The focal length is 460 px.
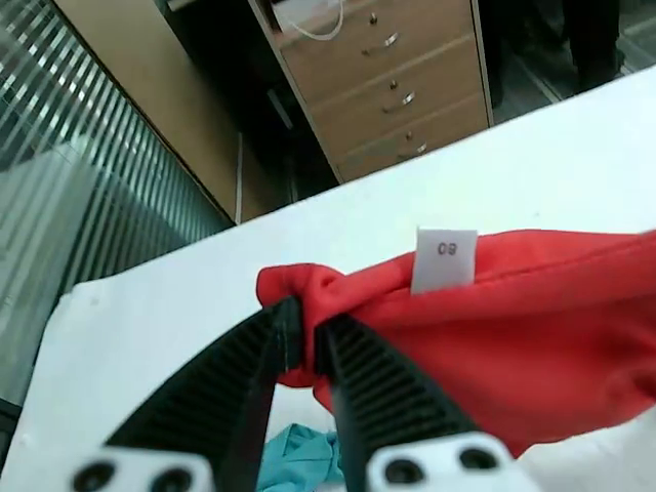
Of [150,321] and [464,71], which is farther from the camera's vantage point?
[464,71]

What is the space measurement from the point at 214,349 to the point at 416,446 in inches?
1.98

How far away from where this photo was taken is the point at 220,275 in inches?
22.77

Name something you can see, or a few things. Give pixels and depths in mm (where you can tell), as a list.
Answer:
- teal cloth (298, 462): 372 mm
- red shirt (513, 328)

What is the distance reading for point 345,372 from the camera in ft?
0.333

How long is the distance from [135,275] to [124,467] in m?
0.599

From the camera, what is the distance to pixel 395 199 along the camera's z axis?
1.819ft

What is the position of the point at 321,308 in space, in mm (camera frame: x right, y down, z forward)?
(1, 18, 126)

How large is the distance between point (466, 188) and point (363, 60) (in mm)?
978

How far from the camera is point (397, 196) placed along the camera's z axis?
0.557 meters

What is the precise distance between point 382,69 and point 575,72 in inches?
32.65

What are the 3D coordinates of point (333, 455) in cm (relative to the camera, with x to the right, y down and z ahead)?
(1.3, 17.3, 37.6)

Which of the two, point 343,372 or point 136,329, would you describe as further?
point 136,329

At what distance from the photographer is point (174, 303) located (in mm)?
576

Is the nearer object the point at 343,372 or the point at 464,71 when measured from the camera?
the point at 343,372

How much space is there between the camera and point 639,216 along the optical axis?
0.440m

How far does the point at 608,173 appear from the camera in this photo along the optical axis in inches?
18.92

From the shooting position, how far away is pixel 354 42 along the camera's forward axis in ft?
4.412
